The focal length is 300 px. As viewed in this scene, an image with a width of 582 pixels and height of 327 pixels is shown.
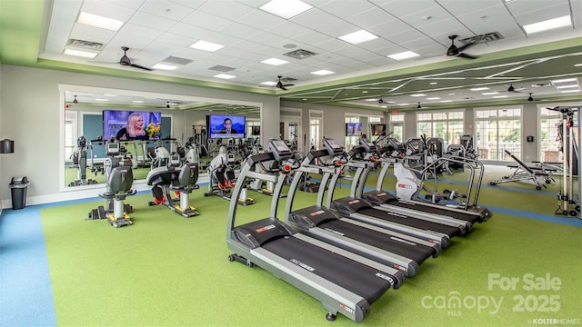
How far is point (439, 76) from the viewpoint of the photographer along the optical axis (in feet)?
24.6

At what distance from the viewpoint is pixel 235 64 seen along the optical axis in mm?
6789

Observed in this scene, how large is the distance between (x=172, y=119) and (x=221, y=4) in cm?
569

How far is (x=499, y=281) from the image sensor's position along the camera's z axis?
296cm

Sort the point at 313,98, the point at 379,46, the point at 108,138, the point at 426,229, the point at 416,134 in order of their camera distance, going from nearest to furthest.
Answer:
the point at 426,229 → the point at 379,46 → the point at 108,138 → the point at 313,98 → the point at 416,134

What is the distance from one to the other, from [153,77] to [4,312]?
237 inches

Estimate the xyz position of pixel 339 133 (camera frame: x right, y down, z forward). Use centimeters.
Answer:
(242, -152, 1482)

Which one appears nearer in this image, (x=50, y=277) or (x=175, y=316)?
(x=175, y=316)

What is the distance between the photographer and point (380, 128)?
1686 centimetres

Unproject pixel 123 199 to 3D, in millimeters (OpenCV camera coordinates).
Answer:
(-2663, 570, 4727)

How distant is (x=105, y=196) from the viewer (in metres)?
4.79

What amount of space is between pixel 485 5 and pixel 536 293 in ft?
11.4

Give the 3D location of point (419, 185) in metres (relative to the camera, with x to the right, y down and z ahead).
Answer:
(2.47, 0.43, 5.72)

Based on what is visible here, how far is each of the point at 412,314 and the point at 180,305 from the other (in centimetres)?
190

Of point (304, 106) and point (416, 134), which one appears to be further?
point (416, 134)

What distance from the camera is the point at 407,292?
2721 mm

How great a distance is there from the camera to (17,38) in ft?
13.6

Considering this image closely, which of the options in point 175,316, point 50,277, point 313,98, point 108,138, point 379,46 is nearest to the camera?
point 175,316

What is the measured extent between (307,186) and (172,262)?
4.95 metres

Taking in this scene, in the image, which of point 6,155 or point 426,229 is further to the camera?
point 6,155

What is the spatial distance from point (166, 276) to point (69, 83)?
18.6 ft

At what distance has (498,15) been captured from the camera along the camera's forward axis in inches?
166

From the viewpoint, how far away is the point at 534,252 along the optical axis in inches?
145
